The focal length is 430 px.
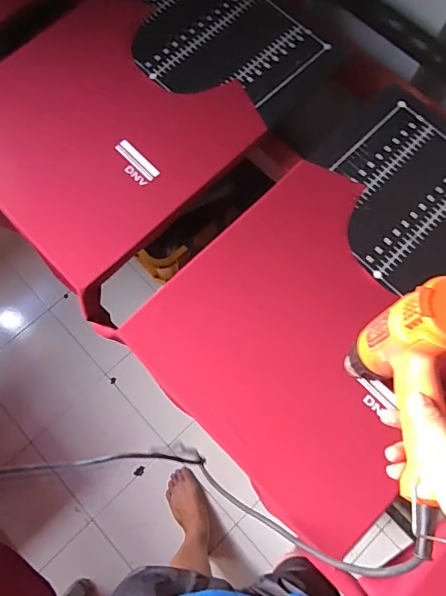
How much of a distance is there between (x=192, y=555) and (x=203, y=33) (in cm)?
117.3

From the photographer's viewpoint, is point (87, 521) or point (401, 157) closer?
point (401, 157)

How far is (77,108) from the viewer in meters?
0.691

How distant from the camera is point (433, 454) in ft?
1.135

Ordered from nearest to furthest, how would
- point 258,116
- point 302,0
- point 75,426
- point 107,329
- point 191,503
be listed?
point 107,329 → point 258,116 → point 302,0 → point 191,503 → point 75,426

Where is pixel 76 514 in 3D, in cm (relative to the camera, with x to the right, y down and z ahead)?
(-45.9, 67.6, 134.7)

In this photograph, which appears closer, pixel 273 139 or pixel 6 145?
pixel 6 145

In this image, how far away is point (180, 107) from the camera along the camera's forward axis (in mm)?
717

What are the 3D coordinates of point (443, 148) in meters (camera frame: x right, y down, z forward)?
(0.344, -0.234, 0.693)

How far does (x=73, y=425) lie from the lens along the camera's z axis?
144.8 cm

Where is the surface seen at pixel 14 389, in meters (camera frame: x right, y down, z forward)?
(-0.718, 0.313, 1.467)

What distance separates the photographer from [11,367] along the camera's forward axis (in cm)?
148.3

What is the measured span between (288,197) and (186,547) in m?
0.951

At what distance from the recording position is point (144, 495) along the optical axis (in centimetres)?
134.9

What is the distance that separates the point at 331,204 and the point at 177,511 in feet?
3.471

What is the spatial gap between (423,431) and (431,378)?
54 millimetres

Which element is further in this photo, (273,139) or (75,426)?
(75,426)

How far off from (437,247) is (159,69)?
52.9cm

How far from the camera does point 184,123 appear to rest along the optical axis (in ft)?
2.336

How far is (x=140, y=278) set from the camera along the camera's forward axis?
1.279 meters

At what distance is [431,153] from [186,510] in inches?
44.98

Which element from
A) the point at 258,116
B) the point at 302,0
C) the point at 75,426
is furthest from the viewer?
the point at 75,426

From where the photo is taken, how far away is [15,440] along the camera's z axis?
140.9 cm
